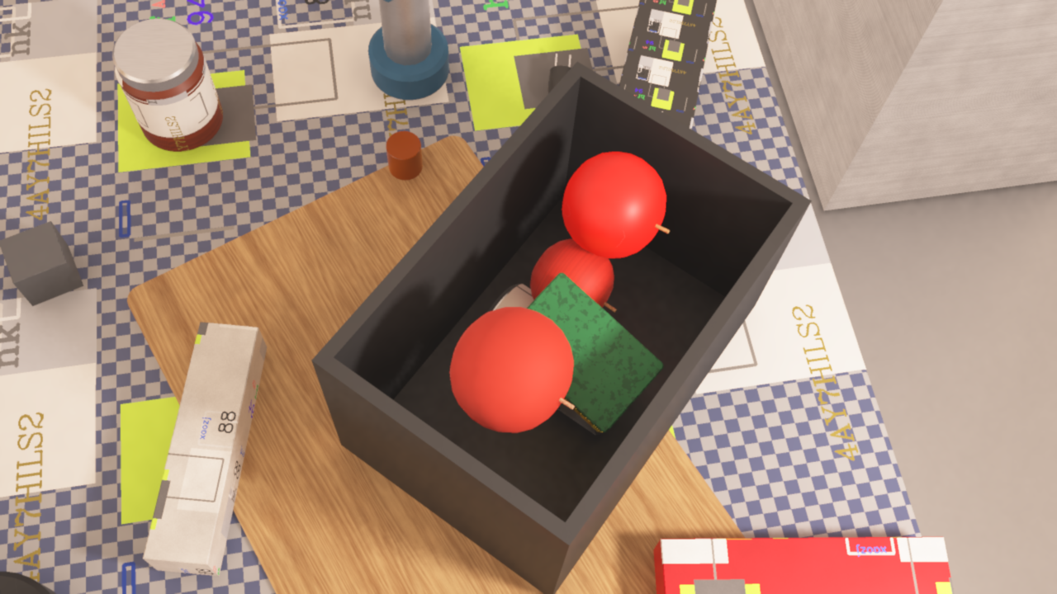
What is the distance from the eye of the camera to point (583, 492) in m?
0.83

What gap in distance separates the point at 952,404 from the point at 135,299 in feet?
4.37

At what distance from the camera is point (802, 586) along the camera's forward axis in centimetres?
76.9

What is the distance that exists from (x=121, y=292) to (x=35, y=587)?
250 mm

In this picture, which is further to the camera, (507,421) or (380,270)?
(380,270)

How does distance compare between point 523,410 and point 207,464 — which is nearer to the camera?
point 523,410

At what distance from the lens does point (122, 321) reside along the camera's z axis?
2.883 feet

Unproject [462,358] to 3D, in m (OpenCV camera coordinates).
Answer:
(-0.042, 0.039, 0.676)

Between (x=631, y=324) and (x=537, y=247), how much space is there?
0.346 feet

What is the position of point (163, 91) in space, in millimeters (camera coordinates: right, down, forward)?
(-297, -167, 877)

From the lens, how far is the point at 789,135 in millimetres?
1957

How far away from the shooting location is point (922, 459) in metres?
1.70

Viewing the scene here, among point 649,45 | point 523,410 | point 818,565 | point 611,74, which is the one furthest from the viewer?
point 611,74

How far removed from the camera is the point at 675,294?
35.67 inches

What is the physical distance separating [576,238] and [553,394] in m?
0.14

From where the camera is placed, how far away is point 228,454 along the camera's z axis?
2.590 feet

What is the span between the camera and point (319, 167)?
0.95 metres
